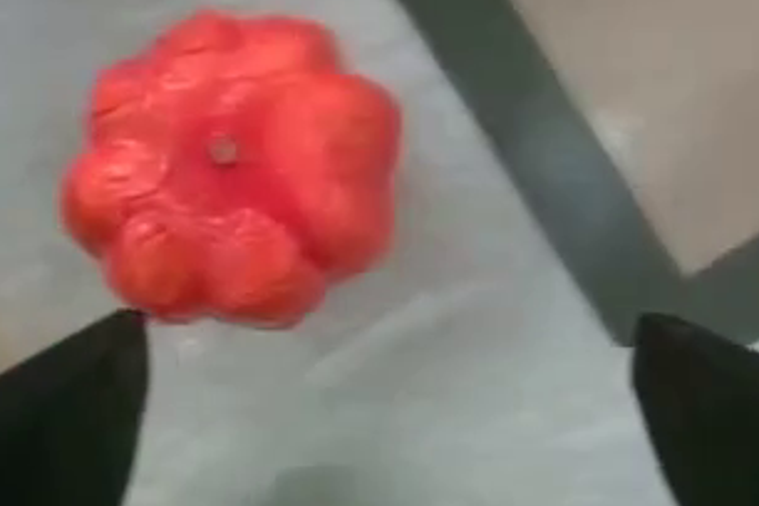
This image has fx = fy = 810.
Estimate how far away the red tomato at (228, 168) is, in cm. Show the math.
Actual span ≈ 6.8 cm
Edges: (79, 155), (393, 183)
Apparent span = √((393 − 79)² + (183 − 155)²) = 315 px
Distance = focal length × actual span ÷ apparent span = 810 × 6.8 ÷ 315 = 17.5 cm
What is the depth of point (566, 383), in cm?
22.5
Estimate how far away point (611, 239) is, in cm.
22.1
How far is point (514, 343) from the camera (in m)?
0.225
